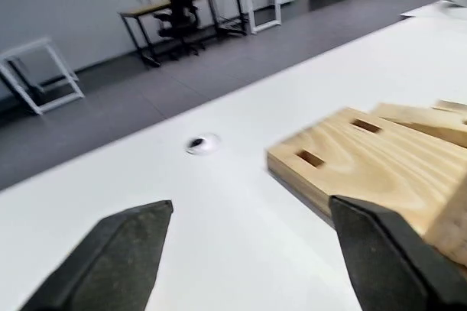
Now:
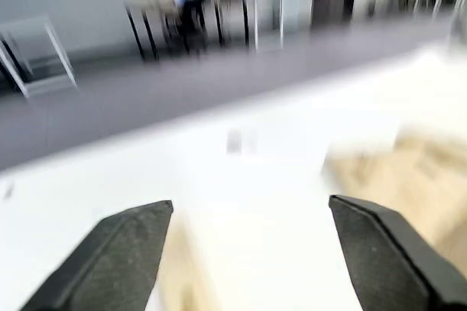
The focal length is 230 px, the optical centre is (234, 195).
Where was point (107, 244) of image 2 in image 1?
on the gripper
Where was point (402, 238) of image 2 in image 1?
on the gripper
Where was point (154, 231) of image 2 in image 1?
on the gripper
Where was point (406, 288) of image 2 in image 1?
on the gripper
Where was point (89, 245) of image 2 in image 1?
on the gripper
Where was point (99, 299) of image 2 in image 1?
on the gripper
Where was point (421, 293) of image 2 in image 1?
on the gripper
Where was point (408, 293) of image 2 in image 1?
on the gripper
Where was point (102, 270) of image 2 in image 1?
on the gripper
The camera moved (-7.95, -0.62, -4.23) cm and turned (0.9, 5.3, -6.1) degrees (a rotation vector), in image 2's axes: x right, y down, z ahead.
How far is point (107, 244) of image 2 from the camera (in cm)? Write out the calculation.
In image 1: it moves with the camera, so can't triangulate
Depth ≈ 6.0 cm
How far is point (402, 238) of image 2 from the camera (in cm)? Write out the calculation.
In image 1: it moves with the camera, so can't triangulate
Depth ≈ 6.1 cm
